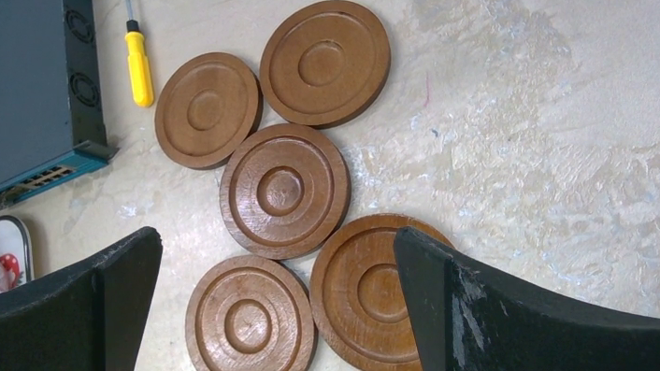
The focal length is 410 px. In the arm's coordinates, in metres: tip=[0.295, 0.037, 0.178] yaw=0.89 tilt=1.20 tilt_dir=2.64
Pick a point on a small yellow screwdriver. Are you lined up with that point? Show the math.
Small yellow screwdriver: at (136, 65)
Going straight down, the gripper lands at: (373, 267)
Error right in the image ≈ -0.216 m
Error up in the image ≈ 0.202 m
Image right, in the arm's axes = (cos(yaw), sin(yaw)) = (cos(0.89), sin(0.89)) = (0.629, 0.777)
Image up, in the arm's axes = (-sin(yaw), cos(yaw)) = (-0.777, 0.629)
Move = error right * image right + error up * image up = -0.216 * (0.629, 0.777) + 0.202 * (-0.777, 0.629) = (-0.293, -0.041) m
Target = tip + move = (0.295, 0.037) + (-0.293, -0.041) = (0.002, -0.004) m
Length of the move = sqrt((-0.293)^2 + (-0.041)^2) = 0.296 m
Lined up (within 0.02 m)? 0.296 >= 0.02, so no
